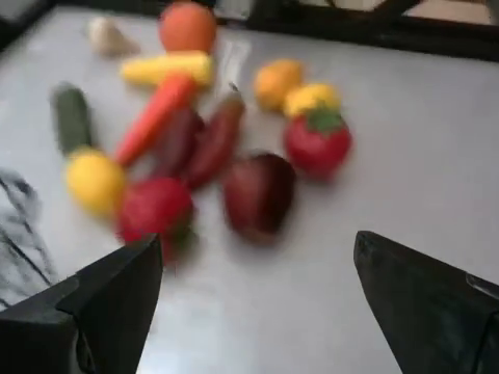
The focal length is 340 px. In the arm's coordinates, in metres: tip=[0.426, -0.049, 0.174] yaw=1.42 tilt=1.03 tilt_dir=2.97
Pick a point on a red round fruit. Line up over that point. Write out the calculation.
Red round fruit: at (154, 206)
Going straight down, the gripper lands at: (233, 365)
Offset right in the image: about -0.062 m
Offset up in the image: about 0.095 m
Image right, in the arm's axes = (cos(yaw), sin(yaw)) = (cos(1.42), sin(1.42)) = (0.150, 0.989)
Image up, in the arm's axes = (-sin(yaw), cos(yaw)) = (-0.989, 0.150)
Move = offset right * image right + offset up * image up = -0.062 * (0.150, 0.989) + 0.095 * (-0.989, 0.150) = (-0.103, -0.047) m
New position = tip + move = (0.426, -0.049) + (-0.103, -0.047) = (0.323, -0.096) m
Distance to move = sqrt((-0.103)^2 + (-0.047)^2) = 0.113 m
Lined up before moving (within 0.02 m)? 0.113 >= 0.02, so no
